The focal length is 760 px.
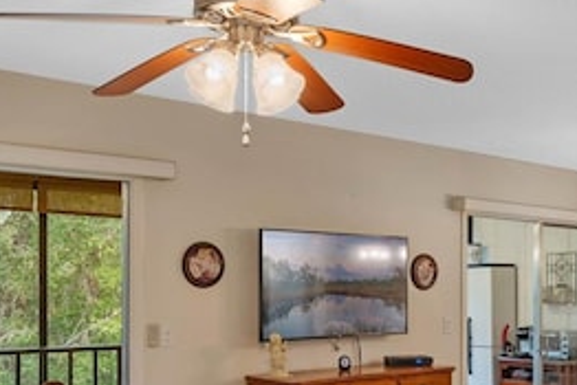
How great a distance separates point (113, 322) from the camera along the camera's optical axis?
4933 mm

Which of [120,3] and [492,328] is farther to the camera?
[492,328]

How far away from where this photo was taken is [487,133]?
16.2 ft

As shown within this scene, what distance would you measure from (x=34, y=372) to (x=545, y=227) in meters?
4.09

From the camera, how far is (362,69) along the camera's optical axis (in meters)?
3.68

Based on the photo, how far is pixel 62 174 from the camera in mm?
4074

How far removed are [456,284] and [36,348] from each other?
293cm

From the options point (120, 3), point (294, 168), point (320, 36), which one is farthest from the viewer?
point (294, 168)

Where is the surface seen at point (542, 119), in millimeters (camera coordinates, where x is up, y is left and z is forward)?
(444, -1538, 4513)

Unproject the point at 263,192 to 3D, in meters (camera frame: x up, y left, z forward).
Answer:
(-0.01, 0.14, 4.65)

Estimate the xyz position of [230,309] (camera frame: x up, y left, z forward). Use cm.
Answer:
(-68, 33, 445)

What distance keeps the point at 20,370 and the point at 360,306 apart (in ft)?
7.69

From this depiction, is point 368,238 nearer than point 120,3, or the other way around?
point 120,3

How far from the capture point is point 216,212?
4479 mm

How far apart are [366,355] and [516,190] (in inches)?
76.0

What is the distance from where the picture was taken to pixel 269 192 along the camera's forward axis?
468cm

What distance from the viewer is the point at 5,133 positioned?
3.94 m

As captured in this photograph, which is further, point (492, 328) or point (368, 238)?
point (492, 328)

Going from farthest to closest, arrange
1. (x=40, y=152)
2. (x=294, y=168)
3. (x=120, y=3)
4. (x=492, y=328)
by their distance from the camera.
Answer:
(x=492, y=328) → (x=294, y=168) → (x=40, y=152) → (x=120, y=3)

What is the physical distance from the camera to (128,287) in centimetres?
416

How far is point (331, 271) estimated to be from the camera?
4751mm

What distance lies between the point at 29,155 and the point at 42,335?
71.4 inches

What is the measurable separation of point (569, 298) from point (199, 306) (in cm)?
359
